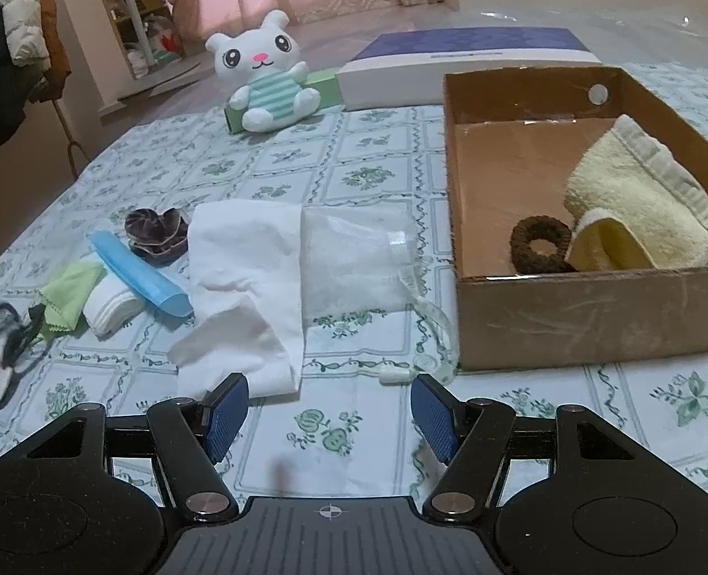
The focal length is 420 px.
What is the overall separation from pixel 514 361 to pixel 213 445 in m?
0.16

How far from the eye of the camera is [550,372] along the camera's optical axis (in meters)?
0.20

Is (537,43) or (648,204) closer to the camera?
(648,204)

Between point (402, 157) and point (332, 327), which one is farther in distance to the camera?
point (402, 157)

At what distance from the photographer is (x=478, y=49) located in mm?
492

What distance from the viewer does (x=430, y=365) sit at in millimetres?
223

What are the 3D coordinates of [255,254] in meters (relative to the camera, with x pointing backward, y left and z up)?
(-0.262, 0.062, 0.021)

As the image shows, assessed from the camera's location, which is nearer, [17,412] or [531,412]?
[531,412]

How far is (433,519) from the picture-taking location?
6.0 centimetres

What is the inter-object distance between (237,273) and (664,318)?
0.25 m

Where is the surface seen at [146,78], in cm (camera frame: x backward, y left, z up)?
(-150.1, 89.3, 91.5)

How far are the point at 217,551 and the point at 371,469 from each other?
146 millimetres

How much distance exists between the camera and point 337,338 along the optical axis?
0.25 m

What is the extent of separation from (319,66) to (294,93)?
35.2 centimetres

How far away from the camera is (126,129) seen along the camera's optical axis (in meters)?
1.48

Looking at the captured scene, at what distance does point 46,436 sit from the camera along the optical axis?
71 millimetres

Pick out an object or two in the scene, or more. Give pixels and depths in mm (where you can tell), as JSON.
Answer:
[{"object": "folded yellow towel", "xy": [639, 203], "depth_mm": 197}, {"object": "light green cloth", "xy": [68, 295], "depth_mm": 295}, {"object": "crumpled white cloth", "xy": [247, 287]}, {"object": "cardboard box", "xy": [606, 318], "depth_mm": 173}, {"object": "dark scrunchie", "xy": [157, 228], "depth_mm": 341}, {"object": "brown scrunchie", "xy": [541, 245], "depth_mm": 269}]

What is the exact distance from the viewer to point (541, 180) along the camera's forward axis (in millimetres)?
327
